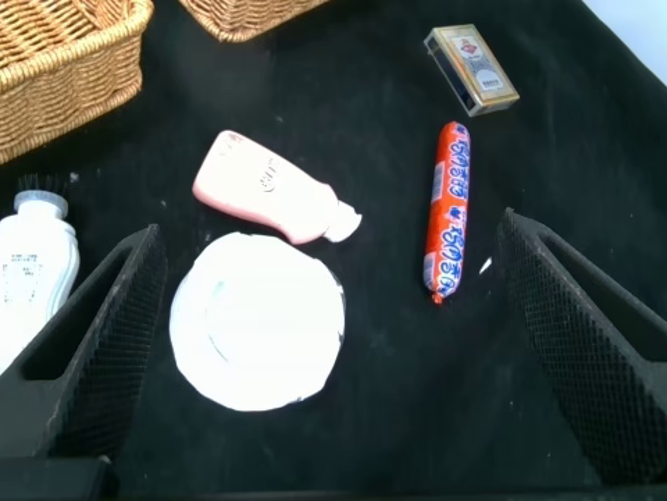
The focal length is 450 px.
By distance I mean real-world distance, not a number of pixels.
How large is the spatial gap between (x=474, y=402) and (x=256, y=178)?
22.0cm

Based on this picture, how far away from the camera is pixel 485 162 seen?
1.438 ft

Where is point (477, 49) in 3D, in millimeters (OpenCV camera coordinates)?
(145, -205, 468)

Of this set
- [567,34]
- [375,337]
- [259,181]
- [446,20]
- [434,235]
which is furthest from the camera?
[567,34]

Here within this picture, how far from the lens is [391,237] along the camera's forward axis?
356 millimetres

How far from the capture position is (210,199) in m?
0.283

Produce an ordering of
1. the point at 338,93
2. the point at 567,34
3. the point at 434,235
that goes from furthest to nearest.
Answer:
the point at 567,34, the point at 338,93, the point at 434,235

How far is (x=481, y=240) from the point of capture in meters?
0.397

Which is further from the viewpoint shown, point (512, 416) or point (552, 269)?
point (512, 416)

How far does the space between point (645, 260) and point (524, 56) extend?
0.260 m

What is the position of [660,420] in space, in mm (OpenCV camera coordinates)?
(50, 26, 73)

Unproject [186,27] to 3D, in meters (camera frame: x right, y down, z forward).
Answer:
(-0.118, -0.180, 0.351)

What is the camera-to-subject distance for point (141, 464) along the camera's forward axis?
0.227 meters

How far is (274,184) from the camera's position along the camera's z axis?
0.968 ft

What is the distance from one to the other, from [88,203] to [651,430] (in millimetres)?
282

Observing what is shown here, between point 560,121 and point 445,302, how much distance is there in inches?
11.64

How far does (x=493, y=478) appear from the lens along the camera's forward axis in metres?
0.313

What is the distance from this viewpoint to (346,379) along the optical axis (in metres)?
0.294

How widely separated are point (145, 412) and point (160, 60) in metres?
0.251

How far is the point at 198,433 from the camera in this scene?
244 millimetres

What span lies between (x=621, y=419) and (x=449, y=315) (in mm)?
271

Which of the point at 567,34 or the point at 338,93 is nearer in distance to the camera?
the point at 338,93
